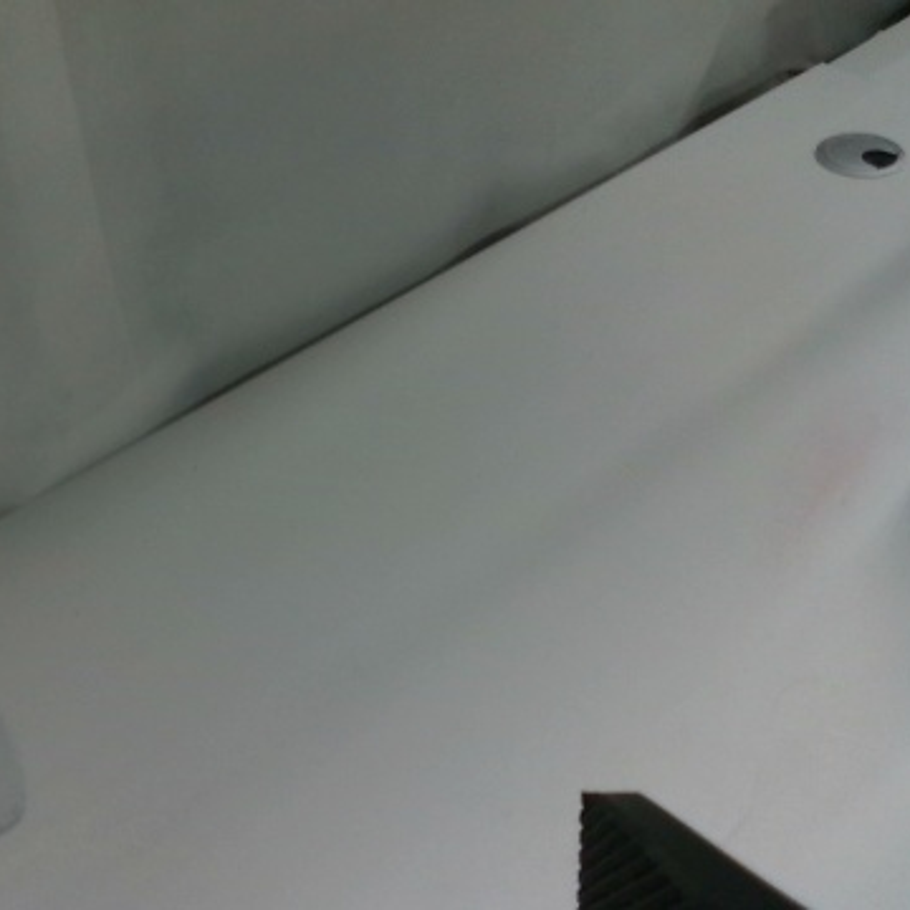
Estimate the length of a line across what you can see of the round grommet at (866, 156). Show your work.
Real size ≈ 5.0 cm
Edge pixels: (817, 156), (903, 156)
Size in the image = 903 − 817 = 86 px
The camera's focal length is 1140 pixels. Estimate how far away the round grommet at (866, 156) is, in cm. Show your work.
Depth = focal length × real size / size in the image = 1140 × 5.0 / 86 = 66.3 cm
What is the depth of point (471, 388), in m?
0.578
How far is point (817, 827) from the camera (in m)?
0.408
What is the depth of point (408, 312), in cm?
62.5
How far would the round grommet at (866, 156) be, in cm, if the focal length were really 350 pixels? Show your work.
Depth = focal length × real size / size in the image = 350 × 5.0 / 86 = 20.3 cm
